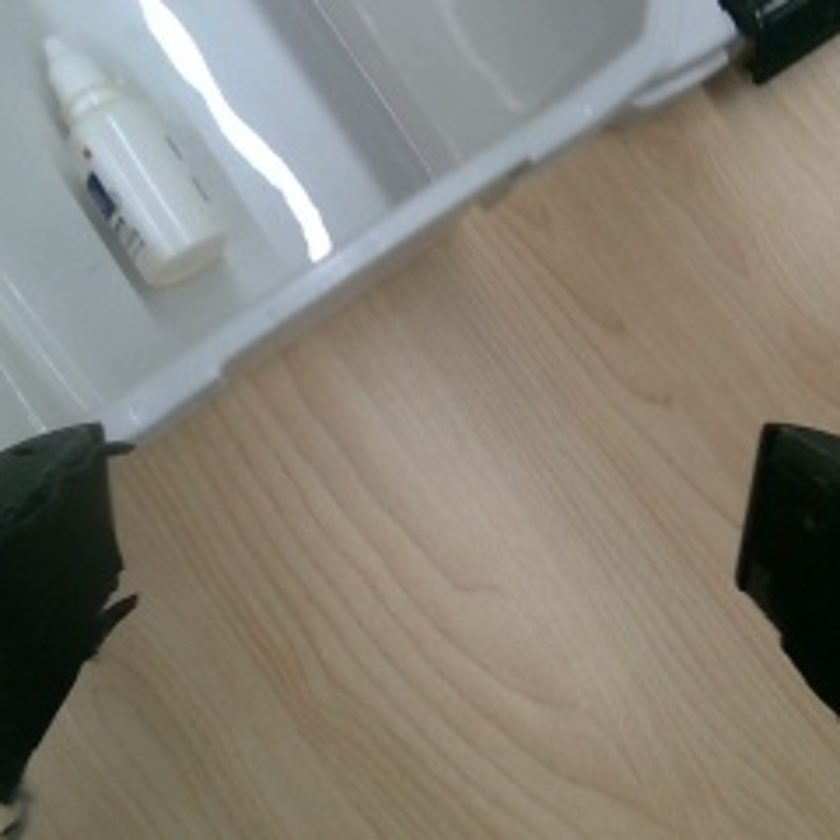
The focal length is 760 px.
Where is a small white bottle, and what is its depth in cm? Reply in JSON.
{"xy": [141, 187], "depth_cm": 22.2}
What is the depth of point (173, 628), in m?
0.252
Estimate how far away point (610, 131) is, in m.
0.290
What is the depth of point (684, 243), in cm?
29.1
